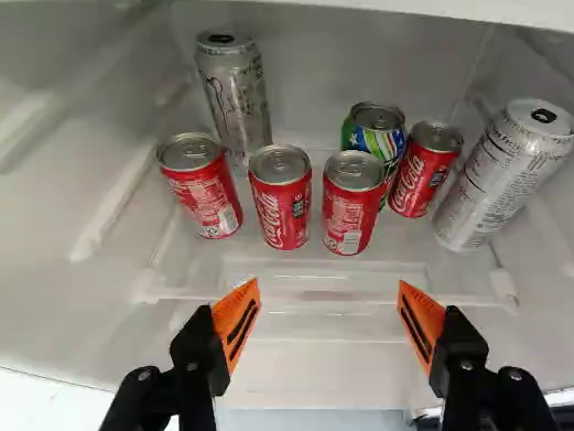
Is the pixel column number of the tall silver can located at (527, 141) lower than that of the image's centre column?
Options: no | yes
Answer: no
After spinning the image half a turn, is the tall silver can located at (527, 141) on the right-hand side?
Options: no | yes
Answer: no
